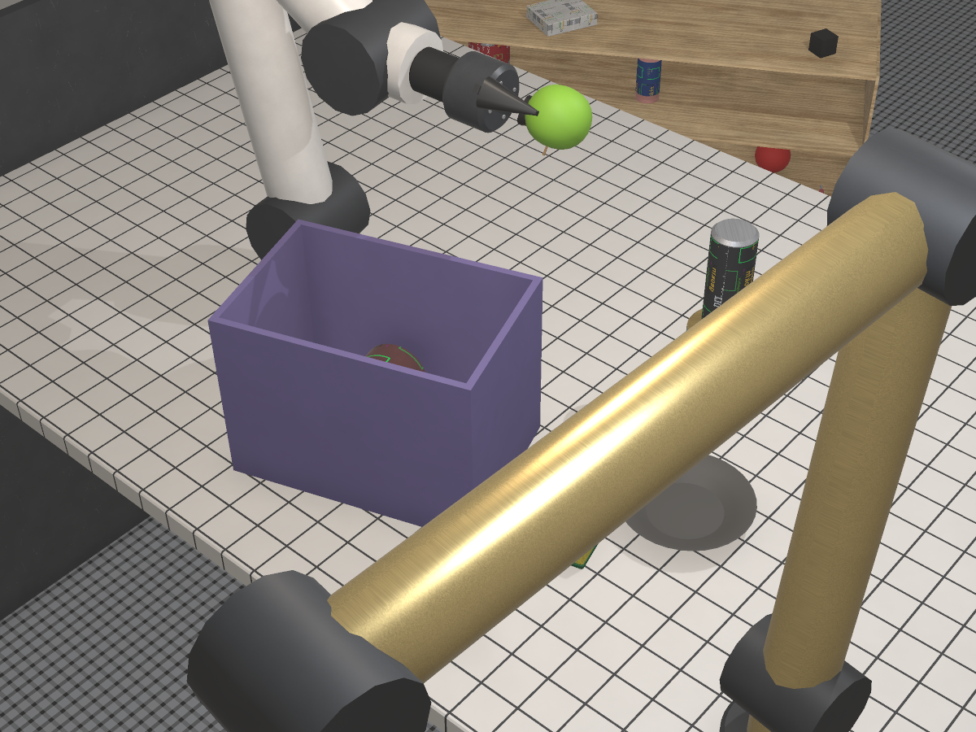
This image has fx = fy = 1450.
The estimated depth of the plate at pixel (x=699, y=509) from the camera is 1.60 m.
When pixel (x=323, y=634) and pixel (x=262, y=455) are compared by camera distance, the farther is pixel (x=262, y=455).
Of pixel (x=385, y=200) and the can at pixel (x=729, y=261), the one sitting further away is pixel (x=385, y=200).
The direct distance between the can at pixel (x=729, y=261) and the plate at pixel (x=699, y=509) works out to 0.28 m.
